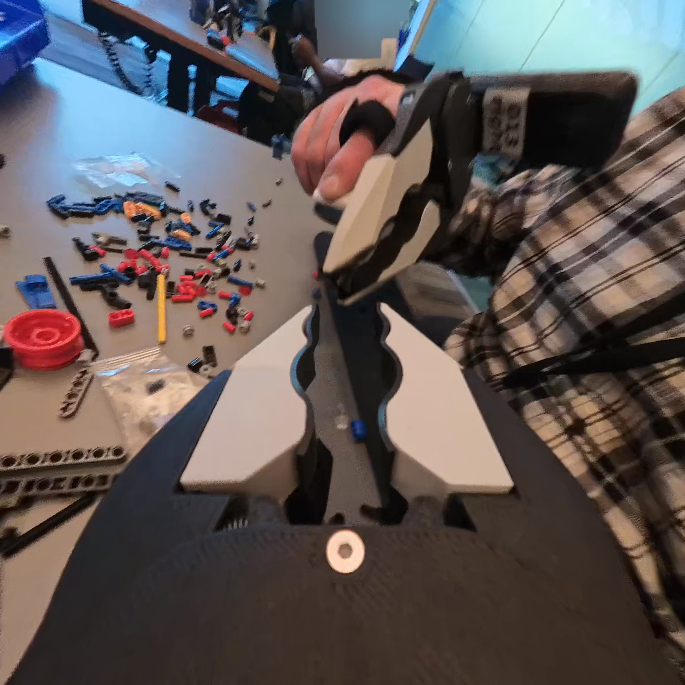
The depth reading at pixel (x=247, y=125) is 158.2 centimeters.
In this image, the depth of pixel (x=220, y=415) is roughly 7.9 centimeters.
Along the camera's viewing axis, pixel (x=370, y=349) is 27.5 centimeters out.
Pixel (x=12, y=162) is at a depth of 27.6 centimeters.
